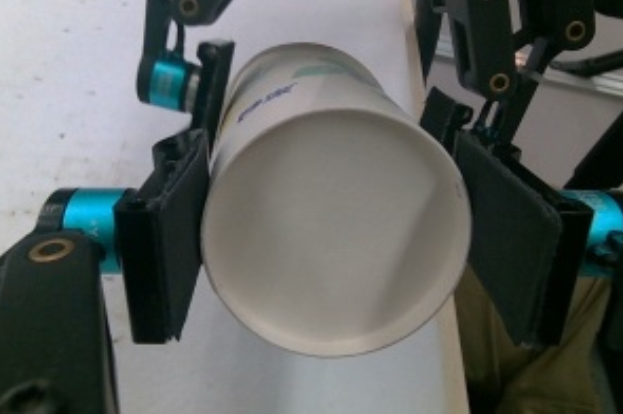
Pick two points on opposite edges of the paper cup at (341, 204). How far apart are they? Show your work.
Real span ≈ 5.0 cm
Edges: (213, 182), (469, 226)
Span in pixels = sqrt((469 - 213)^2 + (226 - 182)^2) = 260 px
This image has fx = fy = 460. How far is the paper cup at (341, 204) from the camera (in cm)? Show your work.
Depth = focal length * real span / span in pixels = 460 * 5.0 / 260 = 8.8 cm
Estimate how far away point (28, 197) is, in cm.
22.3
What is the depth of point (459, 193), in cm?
8.8
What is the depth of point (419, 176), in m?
0.09
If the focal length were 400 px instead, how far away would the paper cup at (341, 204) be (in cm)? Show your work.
Depth = focal length * real span / span in pixels = 400 * 5.0 / 260 = 7.7 cm
